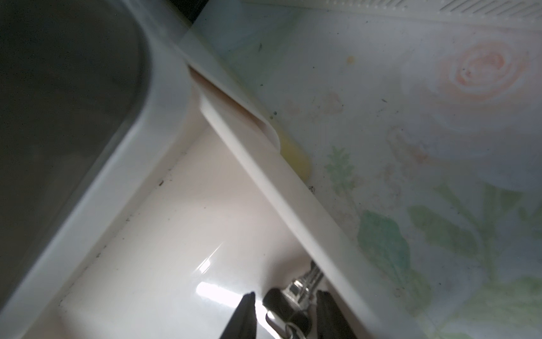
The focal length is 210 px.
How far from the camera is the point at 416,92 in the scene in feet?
0.503

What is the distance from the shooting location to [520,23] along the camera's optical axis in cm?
13.1

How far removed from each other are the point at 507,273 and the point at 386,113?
122 mm

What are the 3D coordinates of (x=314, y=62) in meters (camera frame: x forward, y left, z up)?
(0.184, -0.037, 0.084)

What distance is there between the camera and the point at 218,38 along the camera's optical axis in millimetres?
222

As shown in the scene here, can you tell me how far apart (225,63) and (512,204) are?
246 millimetres

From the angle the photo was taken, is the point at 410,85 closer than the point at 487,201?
No

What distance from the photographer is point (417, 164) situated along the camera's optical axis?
14.9 cm

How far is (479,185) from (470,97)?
0.183ft

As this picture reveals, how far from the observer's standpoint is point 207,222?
120 mm

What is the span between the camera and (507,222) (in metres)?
0.128

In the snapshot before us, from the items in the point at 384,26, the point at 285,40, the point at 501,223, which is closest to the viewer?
the point at 501,223

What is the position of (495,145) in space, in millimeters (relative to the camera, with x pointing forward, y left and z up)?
(134, -147, 15)

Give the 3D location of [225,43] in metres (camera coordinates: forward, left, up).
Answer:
(0.218, 0.044, 0.115)

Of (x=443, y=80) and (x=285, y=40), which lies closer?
(x=443, y=80)

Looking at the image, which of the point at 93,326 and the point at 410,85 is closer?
the point at 93,326

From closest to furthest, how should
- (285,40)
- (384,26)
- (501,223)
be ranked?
1. (501,223)
2. (384,26)
3. (285,40)

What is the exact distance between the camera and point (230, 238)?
12.1 cm

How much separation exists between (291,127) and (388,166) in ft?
0.267

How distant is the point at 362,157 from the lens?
0.162 meters

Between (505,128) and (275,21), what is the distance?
190 mm

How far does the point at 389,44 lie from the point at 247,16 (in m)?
0.131

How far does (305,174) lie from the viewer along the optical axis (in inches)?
6.97
